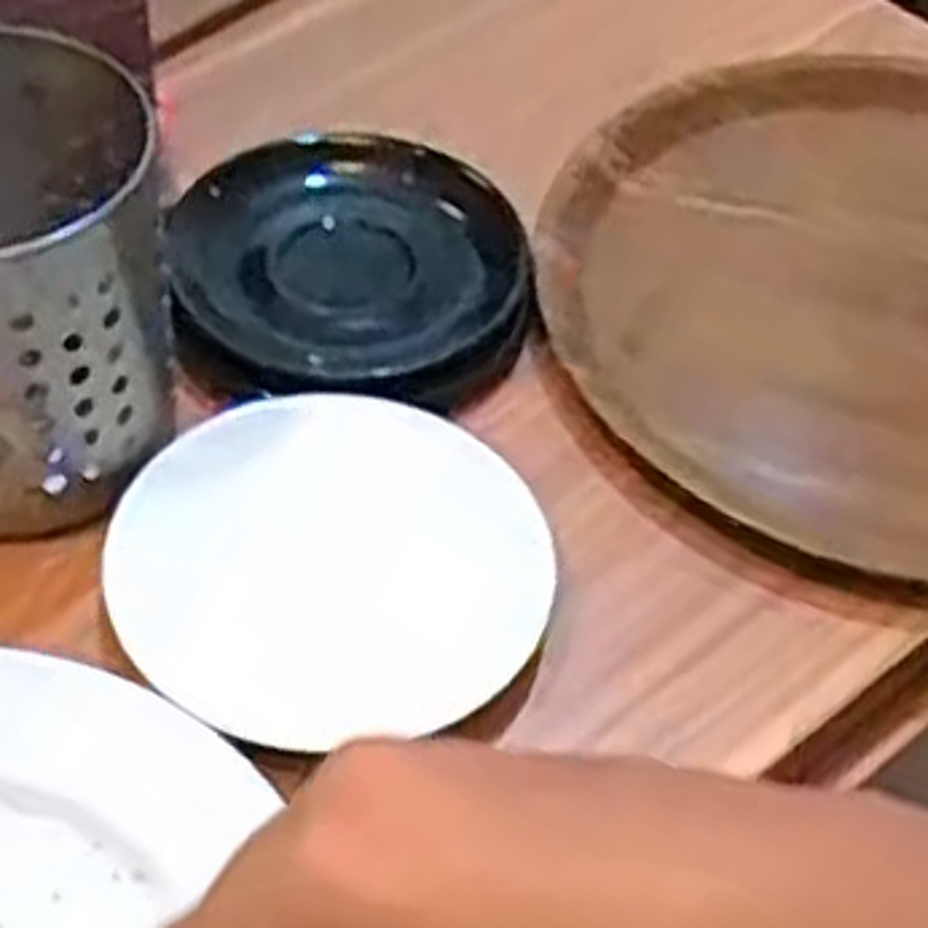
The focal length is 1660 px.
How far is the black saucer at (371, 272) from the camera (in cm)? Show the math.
Opposite edges: (166, 272), (532, 272)
Actual size ≈ 14.2 cm
Size in the image = 532 - 166 = 366 px
Depth = focal length · actual size / size in the image = 1660 · 14.2 / 366 = 64.4 cm
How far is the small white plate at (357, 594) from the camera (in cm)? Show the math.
Opposite edges: (100, 571), (558, 571)
Actual size ≈ 15.4 cm
Size in the image = 558 - 100 = 458 px
Depth = focal length · actual size / size in the image = 1660 · 15.4 / 458 = 55.8 cm
